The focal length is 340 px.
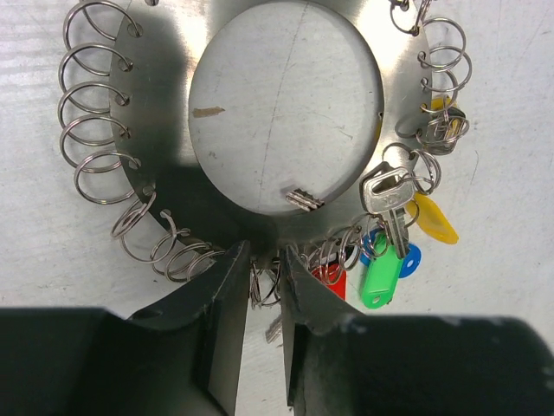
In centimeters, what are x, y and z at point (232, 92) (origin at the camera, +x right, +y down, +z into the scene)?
(-1.7, -4.7, 13.4)

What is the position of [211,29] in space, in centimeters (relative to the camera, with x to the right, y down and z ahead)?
(-2.3, -6.6, 12.3)

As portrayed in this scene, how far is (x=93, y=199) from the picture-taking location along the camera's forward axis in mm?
128

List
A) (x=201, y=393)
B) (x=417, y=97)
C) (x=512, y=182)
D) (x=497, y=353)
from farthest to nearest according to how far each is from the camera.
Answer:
(x=512, y=182) → (x=417, y=97) → (x=201, y=393) → (x=497, y=353)

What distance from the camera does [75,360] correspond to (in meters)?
0.03

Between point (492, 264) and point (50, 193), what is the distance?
0.27 meters

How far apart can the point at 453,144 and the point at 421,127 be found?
2.2 centimetres

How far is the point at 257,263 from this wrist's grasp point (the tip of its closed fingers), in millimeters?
15

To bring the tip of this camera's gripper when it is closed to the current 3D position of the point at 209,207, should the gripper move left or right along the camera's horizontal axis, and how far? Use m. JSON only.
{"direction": "left", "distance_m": 0.023}

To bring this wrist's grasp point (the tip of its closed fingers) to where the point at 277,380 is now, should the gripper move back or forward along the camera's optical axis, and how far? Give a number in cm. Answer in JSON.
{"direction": "forward", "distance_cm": 5.2}

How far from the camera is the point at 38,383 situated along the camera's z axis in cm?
3.0

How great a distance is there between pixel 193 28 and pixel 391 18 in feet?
0.28

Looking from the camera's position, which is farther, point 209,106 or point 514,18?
point 514,18

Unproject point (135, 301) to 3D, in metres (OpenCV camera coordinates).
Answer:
(-0.062, 0.040, 0.151)

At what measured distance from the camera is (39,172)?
12.0 centimetres

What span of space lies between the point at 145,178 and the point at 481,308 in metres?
0.25

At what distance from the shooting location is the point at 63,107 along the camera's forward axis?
0.12m

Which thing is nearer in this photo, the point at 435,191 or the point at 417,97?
the point at 417,97

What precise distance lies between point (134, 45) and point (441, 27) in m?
0.14

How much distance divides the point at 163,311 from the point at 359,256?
5.05 inches

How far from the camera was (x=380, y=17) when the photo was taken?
0.14m

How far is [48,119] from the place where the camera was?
115mm

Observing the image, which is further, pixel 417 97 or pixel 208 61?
pixel 417 97

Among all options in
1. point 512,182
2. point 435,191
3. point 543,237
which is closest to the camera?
point 435,191

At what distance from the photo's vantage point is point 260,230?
0.16m

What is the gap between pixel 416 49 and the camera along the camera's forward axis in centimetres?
15.4

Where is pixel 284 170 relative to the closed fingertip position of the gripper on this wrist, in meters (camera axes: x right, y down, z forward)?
(0.009, -0.036, 0.004)
